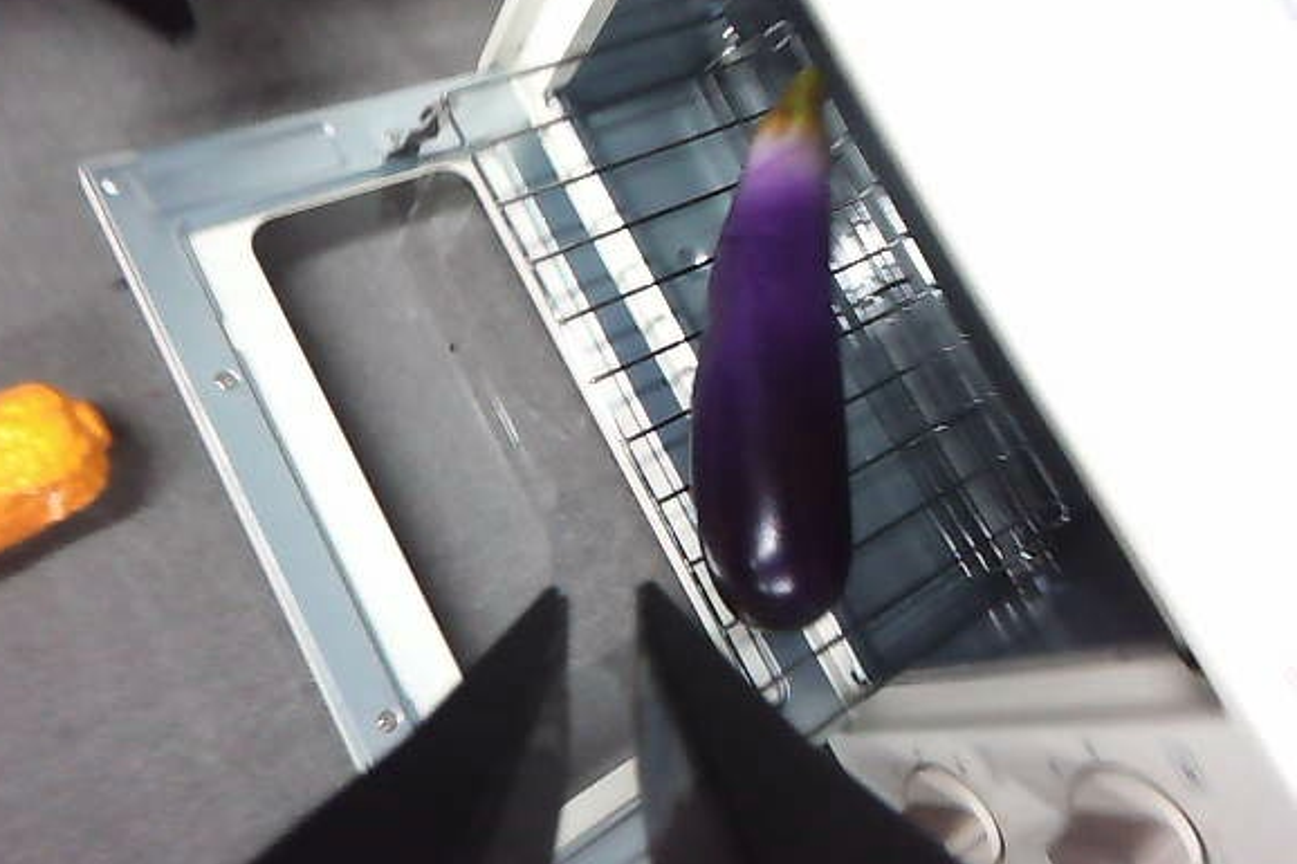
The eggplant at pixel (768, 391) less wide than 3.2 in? Yes.
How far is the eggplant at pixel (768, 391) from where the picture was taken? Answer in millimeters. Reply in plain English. The eggplant at pixel (768, 391) appears at a camera distance of 313 mm.
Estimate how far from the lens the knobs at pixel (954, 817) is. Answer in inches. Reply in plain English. Seen from the camera, the knobs at pixel (954, 817) lies at a depth of 12.8 in.
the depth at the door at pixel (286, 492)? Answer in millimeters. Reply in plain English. The door at pixel (286, 492) is at a depth of 334 mm.
